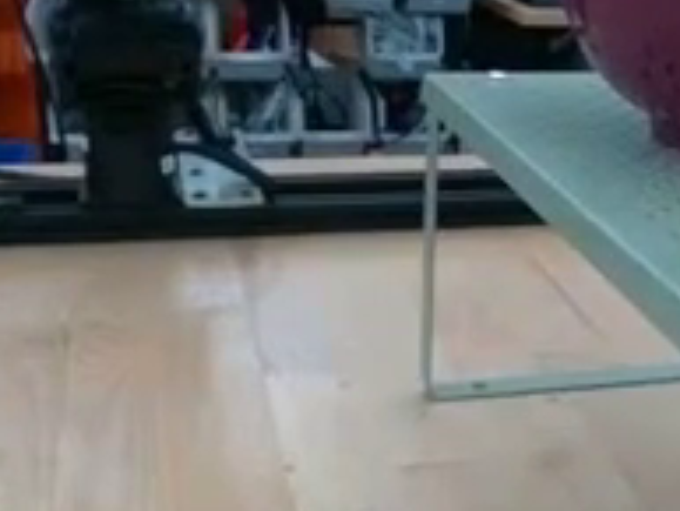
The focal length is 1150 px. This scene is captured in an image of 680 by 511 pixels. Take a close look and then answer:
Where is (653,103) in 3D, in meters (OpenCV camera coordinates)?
(0.104, -0.050, 0.375)

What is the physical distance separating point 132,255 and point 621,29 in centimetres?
45.3

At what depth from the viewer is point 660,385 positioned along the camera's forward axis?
567mm

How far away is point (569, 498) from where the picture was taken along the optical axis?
46.6cm

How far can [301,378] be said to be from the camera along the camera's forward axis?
1.877ft

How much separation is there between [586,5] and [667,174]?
0.06m

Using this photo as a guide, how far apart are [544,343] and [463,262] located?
134 millimetres

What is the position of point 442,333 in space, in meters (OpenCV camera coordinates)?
(0.058, 0.044, 0.629)

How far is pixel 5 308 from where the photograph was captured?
66.4cm

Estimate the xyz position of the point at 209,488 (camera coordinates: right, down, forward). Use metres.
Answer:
(-0.053, 0.098, 0.479)

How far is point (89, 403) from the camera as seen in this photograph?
21.53 inches

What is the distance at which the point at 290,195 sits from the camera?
0.82 metres

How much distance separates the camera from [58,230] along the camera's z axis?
2.511 ft

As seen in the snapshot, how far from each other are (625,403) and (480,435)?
0.08m

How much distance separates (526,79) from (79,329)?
285mm

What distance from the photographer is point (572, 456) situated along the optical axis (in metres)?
0.50

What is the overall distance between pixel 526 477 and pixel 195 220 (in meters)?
0.36

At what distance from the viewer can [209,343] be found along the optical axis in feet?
2.02
